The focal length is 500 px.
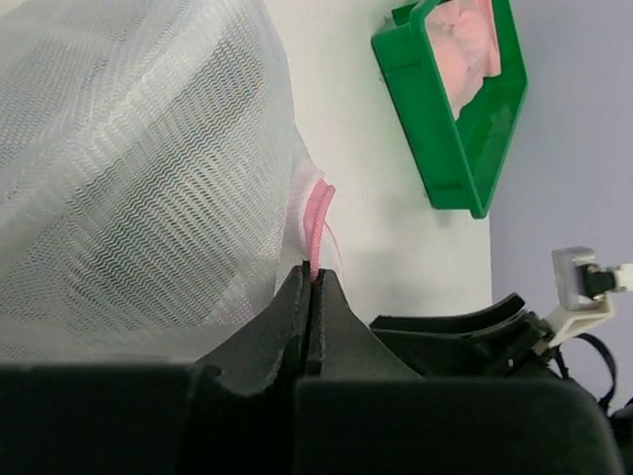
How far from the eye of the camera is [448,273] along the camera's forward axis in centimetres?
62.9

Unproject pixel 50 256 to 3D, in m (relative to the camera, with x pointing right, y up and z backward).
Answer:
(-0.069, -0.005, -0.133)

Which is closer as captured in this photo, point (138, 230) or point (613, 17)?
point (138, 230)

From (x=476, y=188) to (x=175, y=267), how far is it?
1.515ft

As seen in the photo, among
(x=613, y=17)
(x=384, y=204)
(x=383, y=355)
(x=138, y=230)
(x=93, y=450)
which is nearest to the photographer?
(x=93, y=450)

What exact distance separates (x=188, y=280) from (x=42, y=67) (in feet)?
0.24

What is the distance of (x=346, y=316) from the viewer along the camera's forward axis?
0.340ft

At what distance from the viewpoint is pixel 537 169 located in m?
0.79

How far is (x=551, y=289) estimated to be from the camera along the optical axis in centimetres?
76.1

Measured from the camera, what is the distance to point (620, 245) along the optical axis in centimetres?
70.8

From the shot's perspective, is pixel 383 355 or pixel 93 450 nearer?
pixel 93 450

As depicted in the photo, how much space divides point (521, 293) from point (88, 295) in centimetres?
76.1

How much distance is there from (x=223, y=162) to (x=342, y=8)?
36.4cm

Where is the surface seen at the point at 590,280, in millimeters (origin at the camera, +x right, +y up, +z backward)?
(181, -28, -322)

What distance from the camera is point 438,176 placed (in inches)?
22.10

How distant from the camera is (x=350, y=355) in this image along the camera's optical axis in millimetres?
84

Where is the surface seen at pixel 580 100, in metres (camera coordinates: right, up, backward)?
(0.413, 0.215, -0.754)

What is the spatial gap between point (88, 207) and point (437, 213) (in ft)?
1.72

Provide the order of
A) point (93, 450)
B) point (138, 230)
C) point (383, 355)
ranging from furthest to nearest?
1. point (138, 230)
2. point (383, 355)
3. point (93, 450)

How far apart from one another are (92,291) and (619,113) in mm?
802

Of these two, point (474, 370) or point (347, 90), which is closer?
point (474, 370)

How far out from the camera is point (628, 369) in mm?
692

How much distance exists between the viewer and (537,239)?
77.9 cm
